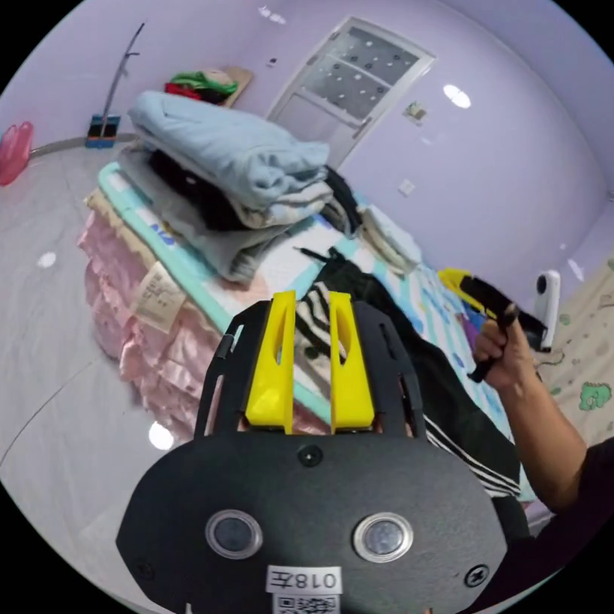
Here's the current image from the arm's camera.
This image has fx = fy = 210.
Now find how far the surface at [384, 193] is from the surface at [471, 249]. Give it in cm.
131.3 centimetres
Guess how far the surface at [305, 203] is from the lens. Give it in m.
0.554 metres
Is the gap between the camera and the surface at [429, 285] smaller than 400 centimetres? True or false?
True
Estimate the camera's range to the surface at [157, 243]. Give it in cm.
32.8 centimetres
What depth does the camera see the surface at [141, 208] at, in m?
0.342 metres
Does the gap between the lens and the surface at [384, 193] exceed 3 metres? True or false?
False
